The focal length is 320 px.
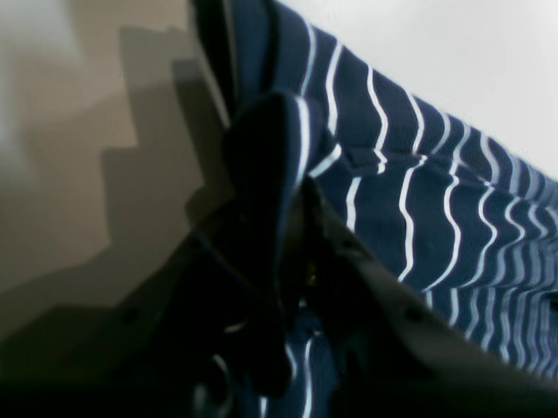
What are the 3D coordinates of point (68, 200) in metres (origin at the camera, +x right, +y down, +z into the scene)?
(-0.056, -0.002, 0.083)

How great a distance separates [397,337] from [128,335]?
4.9cm

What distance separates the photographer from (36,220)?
0.079 metres

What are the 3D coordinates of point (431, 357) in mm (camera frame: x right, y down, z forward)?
(26, 25, 54)

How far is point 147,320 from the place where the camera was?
60 mm

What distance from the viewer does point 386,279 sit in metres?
0.073

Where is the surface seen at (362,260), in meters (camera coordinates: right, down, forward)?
(0.021, 0.013, 0.080)

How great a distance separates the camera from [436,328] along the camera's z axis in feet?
0.197

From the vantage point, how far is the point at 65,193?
3.24 inches

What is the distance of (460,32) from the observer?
184mm

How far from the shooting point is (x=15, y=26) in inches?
3.00

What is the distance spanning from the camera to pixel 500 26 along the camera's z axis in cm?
20.7

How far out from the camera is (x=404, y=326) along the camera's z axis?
0.198 ft
